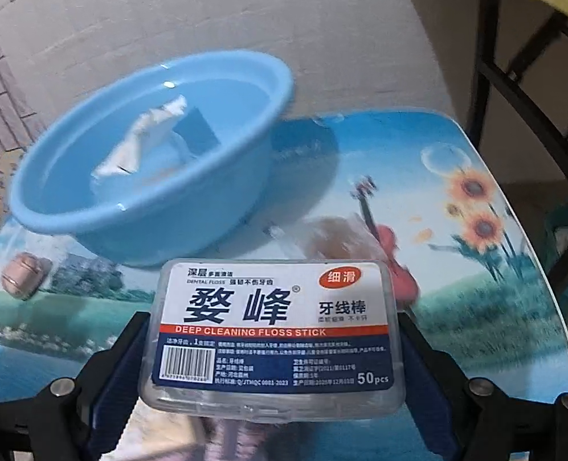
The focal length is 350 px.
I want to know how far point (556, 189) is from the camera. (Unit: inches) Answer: Maybe 32.9 in.
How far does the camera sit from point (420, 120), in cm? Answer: About 35.0 cm.
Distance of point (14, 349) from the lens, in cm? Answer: Close to 22.8 cm.
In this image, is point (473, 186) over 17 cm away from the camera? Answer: Yes.
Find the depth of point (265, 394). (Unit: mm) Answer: Close to 89 mm.
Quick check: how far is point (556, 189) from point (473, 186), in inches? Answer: Looks like 35.1 in.
